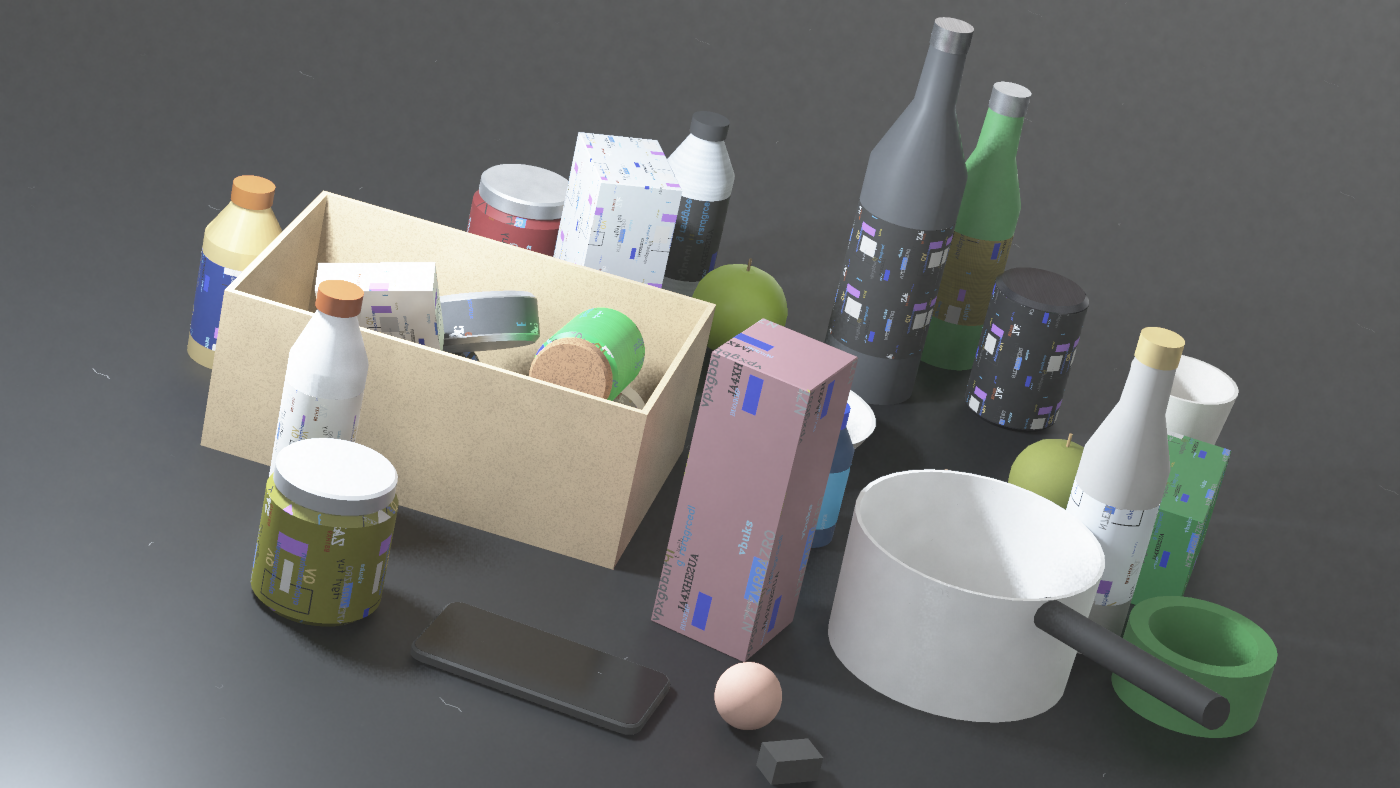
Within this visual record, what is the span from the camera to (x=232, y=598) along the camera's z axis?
213.3 centimetres

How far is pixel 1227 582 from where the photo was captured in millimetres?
2433

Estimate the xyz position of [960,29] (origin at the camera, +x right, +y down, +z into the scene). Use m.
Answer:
(0.193, -0.270, 2.475)

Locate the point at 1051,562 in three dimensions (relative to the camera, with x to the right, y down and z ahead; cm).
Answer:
(24.0, 11.5, 228.2)

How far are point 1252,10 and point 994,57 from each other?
44.4 centimetres

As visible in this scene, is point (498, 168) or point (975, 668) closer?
point (975, 668)

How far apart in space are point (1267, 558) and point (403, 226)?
68.4cm

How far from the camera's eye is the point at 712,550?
2.175 meters

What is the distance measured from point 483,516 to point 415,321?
0.140 m

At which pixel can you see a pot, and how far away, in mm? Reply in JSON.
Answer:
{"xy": [976, 633], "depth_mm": 2152}

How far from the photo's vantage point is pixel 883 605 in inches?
85.54

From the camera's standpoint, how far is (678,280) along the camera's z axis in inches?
105.28

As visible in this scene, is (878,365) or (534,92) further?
(534,92)

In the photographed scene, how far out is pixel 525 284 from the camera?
2.416 metres

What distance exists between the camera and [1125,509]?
224.4 centimetres

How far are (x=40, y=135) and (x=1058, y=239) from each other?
35.01 inches

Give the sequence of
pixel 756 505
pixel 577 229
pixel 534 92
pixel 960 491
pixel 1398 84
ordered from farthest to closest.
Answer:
pixel 1398 84 → pixel 534 92 → pixel 577 229 → pixel 960 491 → pixel 756 505

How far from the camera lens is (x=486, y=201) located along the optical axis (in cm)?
255.4
